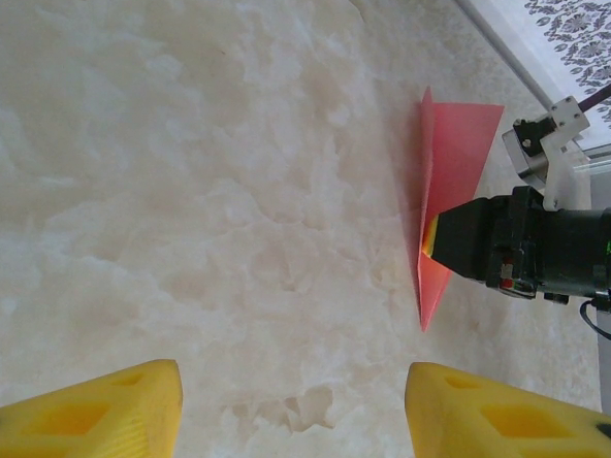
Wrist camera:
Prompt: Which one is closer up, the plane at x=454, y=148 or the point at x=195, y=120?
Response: The point at x=195, y=120 is closer to the camera.

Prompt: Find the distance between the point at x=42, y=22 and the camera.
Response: I'd estimate 180 millimeters.

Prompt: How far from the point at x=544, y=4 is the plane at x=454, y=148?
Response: I get 282 millimeters.

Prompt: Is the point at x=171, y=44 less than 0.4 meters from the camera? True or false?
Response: true

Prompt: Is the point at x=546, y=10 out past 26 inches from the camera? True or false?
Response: false

